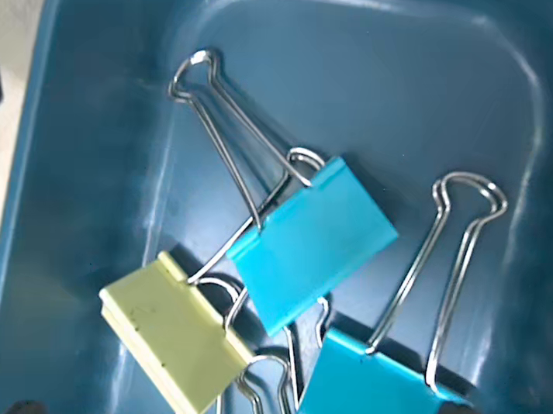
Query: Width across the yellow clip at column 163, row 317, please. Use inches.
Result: The yellow clip at column 163, row 317 measures 1.3 in across.
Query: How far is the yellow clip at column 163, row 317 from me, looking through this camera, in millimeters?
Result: The yellow clip at column 163, row 317 lies at roughly 187 mm from the camera.
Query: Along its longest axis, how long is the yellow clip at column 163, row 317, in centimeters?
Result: Physically, the yellow clip at column 163, row 317 is about 5.0 cm in length.
